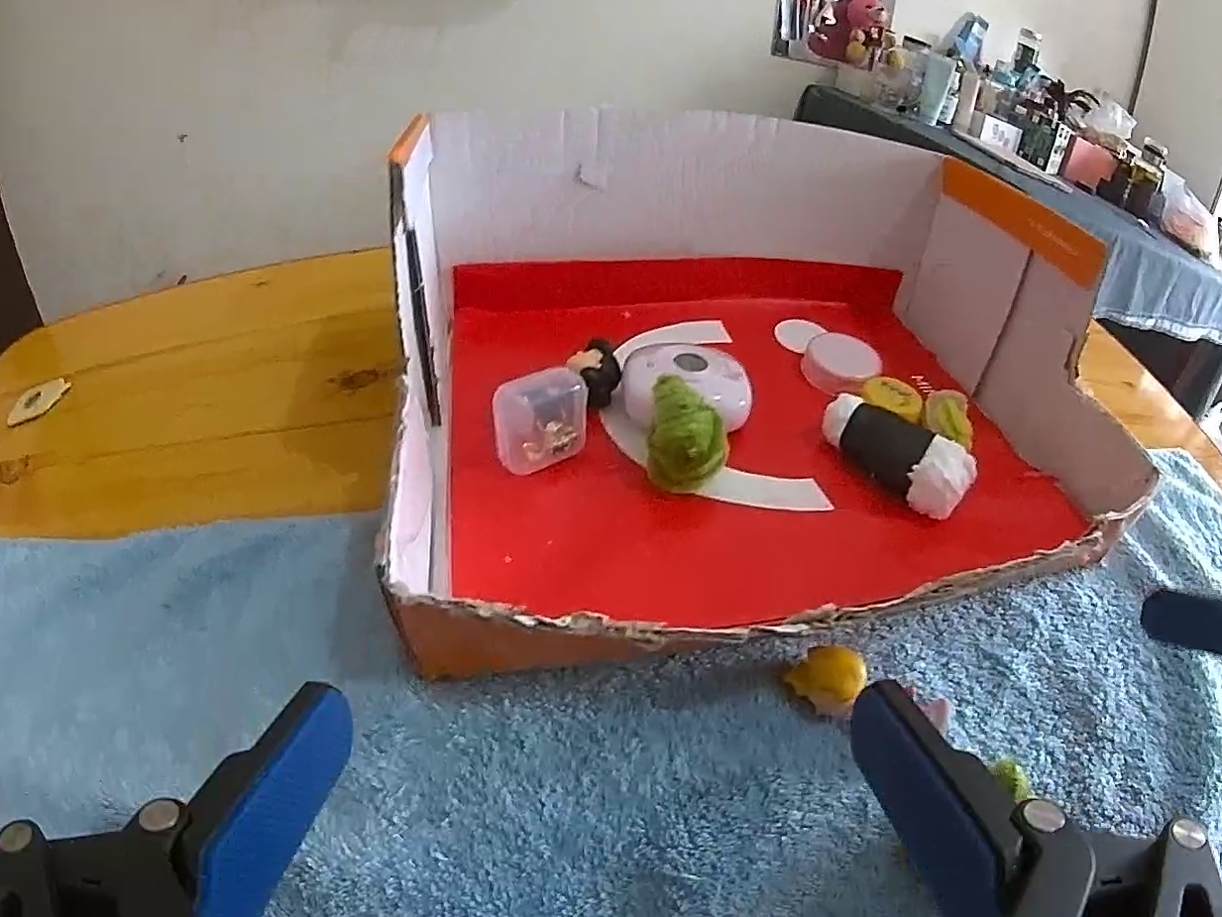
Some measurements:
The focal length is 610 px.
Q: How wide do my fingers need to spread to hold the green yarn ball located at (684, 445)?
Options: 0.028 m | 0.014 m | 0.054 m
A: 0.028 m
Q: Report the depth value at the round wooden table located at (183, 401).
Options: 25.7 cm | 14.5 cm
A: 25.7 cm
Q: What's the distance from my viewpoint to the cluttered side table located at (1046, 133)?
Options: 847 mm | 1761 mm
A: 847 mm
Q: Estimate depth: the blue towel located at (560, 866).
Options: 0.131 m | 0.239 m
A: 0.131 m
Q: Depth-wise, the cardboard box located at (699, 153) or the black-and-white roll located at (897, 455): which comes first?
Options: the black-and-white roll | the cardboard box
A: the black-and-white roll
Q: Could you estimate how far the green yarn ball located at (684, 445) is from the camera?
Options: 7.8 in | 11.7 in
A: 7.8 in
